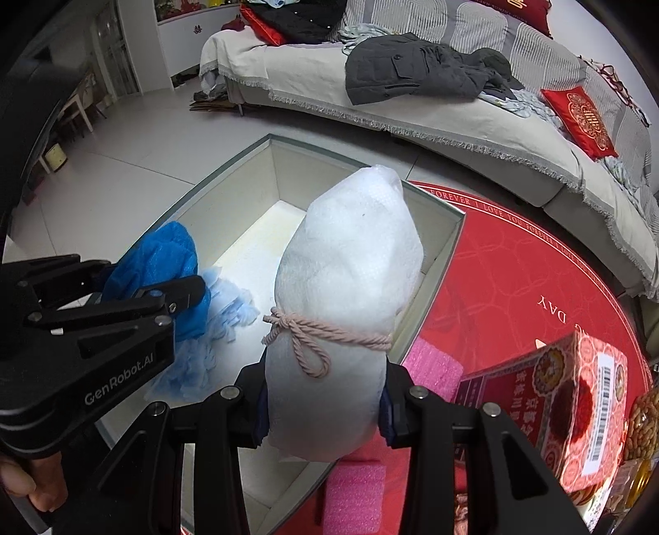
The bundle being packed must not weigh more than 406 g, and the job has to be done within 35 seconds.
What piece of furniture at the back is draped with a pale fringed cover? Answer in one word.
Sofa
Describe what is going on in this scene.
A black gripper holds a white wrapped bundle tied with pinkish cord above an open box on a red surface. The box has some blue material inside, and pink foam pieces and a patterned red box sit nearby. Behind them is a living area with a tiled floor and a covered sofa with clothes and red cushions on it.
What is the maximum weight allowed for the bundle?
406 g
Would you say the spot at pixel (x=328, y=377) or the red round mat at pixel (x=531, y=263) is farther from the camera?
The red round mat at pixel (x=531, y=263).
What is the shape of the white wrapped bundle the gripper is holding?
A long, rounded oval
